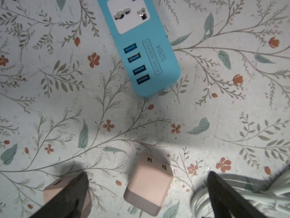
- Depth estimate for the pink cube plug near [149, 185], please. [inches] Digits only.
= 5.0
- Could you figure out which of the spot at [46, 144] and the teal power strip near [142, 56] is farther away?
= spot at [46, 144]
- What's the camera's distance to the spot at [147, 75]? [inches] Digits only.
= 4.8
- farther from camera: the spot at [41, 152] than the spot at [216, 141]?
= Yes.
